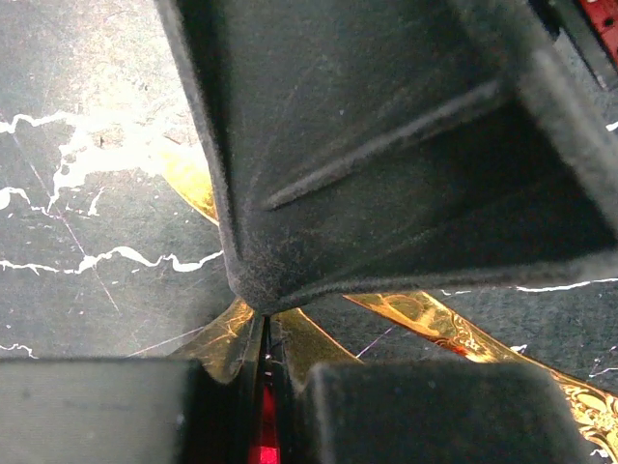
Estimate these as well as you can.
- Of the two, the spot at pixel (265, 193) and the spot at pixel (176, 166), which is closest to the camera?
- The spot at pixel (265, 193)
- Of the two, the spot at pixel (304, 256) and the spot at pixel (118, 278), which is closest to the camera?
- The spot at pixel (304, 256)
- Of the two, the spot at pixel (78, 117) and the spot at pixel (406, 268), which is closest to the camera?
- The spot at pixel (406, 268)
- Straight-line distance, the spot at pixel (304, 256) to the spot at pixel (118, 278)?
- Approximately 9.8 centimetres
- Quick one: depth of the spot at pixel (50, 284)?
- Approximately 14.7 centimetres
